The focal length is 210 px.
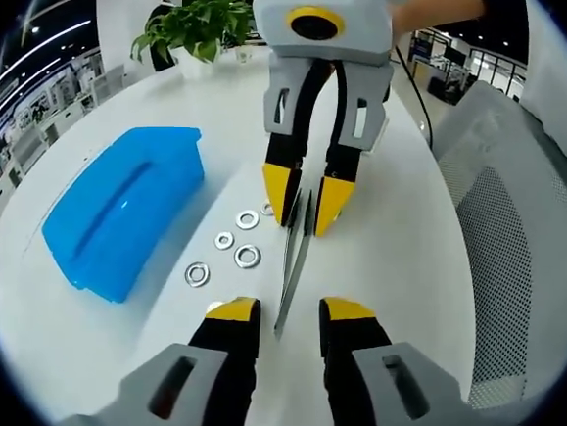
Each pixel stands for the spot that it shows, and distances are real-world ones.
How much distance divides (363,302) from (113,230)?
0.173 meters

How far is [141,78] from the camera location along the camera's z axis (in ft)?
5.945

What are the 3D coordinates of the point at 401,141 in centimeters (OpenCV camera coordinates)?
(17.7, -10.6, 25.9)

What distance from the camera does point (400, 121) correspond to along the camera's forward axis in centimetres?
30.8

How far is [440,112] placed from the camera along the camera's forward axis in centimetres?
277.9

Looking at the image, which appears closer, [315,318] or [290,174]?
[315,318]

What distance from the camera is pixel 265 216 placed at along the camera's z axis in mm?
170

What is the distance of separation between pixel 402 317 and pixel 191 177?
8.26 inches

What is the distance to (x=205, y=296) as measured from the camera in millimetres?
126

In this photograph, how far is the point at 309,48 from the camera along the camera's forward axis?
0.092 m

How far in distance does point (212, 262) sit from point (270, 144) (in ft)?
0.310

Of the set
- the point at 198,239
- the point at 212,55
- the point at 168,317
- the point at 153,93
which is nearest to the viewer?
the point at 168,317

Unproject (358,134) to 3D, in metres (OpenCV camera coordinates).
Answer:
(0.048, -0.049, 0.118)

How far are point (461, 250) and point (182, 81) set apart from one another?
0.790m

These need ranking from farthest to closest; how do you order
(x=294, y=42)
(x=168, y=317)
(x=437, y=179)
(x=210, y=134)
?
(x=210, y=134), (x=437, y=179), (x=168, y=317), (x=294, y=42)

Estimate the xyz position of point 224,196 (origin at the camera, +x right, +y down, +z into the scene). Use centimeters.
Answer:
(-5.4, -1.5, 18.5)

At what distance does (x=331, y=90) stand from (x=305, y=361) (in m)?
0.479

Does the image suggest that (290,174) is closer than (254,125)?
Yes

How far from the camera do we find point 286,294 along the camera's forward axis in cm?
12.9

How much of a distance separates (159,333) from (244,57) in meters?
0.806

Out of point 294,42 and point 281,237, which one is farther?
point 281,237

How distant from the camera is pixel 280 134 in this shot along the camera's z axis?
134 mm

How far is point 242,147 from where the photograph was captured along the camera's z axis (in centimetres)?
23.8
